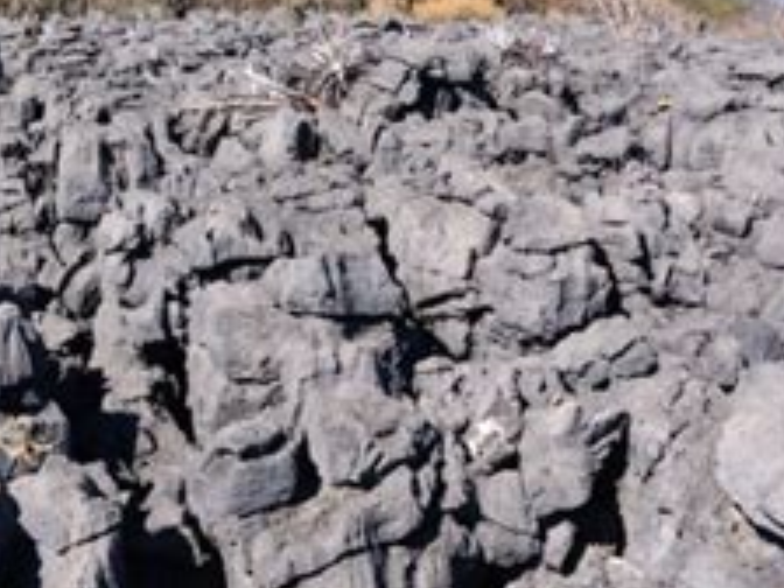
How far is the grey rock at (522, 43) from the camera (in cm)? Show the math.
Opposite edges: (482, 37), (561, 51)
True size ~ 40.9 cm
Apparent size = sqrt((561 - 482)**2 + (51 - 37)**2) = 80 px
Focal length ~ 1150 px
Distance from the camera = focal length * true size / apparent size = 1150 * 40.9 / 80 = 587.9 cm
